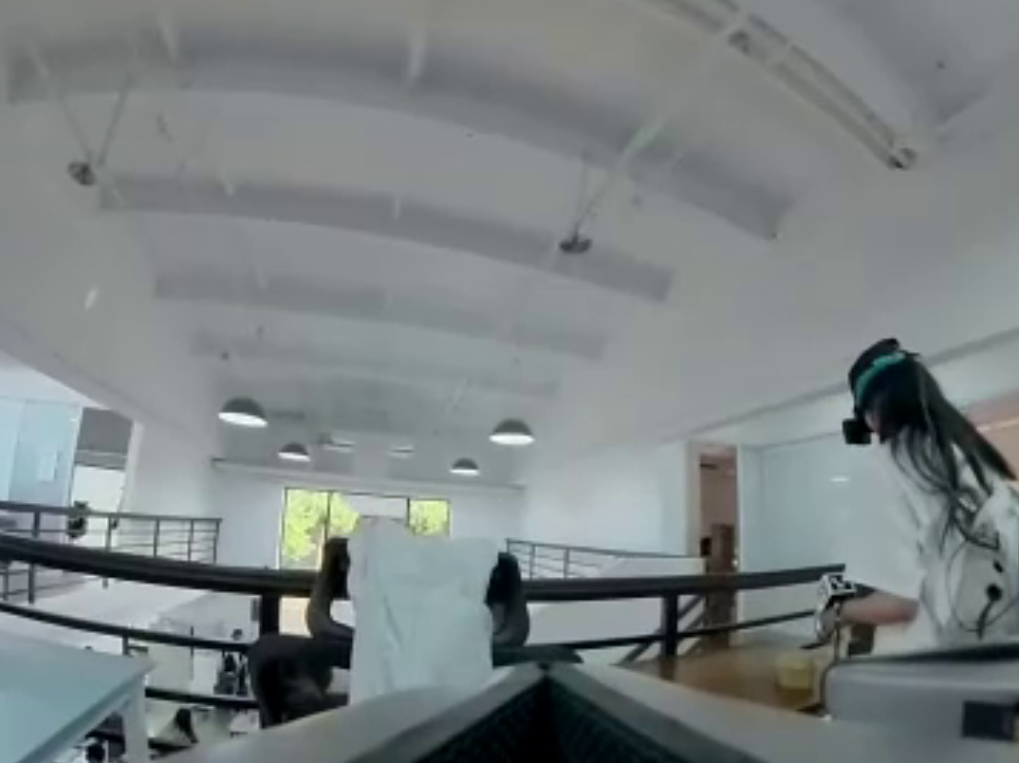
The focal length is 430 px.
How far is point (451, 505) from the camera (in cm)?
694.3
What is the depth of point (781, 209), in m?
2.87
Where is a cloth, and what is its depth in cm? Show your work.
Pixel: (414, 587)
Edges: (354, 612), (488, 612)
Apparent size = 488 - 354 = 134 px
Actual size ≈ 15.5 cm
Depth = focal length · actual size / apparent size = 430 · 15.5 / 134 = 49.7 cm
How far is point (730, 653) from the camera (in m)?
1.60
